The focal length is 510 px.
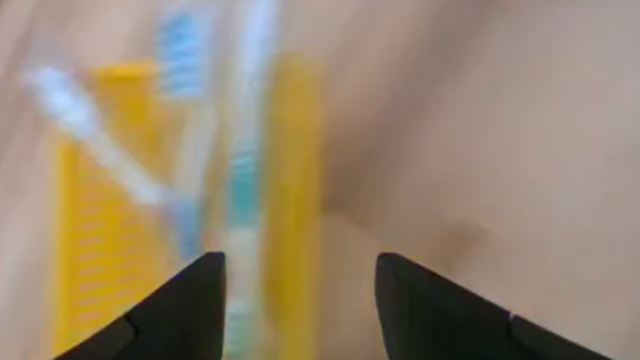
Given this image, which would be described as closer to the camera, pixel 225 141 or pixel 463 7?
pixel 225 141

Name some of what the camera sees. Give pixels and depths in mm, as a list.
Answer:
- yellow bin (92, 232): 212 mm

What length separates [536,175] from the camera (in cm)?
21.9

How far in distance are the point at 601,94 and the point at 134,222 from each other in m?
0.21

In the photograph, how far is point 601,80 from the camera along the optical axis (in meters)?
0.21

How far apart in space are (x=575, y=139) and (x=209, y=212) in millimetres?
151

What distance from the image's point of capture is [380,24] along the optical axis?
0.765 ft

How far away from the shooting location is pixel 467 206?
0.22 m

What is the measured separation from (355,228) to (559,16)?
12.1 centimetres

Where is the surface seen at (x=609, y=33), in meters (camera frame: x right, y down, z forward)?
(0.113, -0.058, 0.215)

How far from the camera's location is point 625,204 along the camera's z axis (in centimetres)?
21.2

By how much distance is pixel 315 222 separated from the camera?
0.24 m

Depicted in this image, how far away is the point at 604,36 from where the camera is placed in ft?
0.71

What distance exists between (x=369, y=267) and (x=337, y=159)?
51 mm

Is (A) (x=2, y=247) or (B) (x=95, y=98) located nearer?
(B) (x=95, y=98)

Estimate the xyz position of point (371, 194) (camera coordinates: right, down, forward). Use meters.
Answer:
(0.022, 0.006, 0.232)

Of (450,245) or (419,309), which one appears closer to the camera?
(419,309)

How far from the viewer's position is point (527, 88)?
8.68 inches
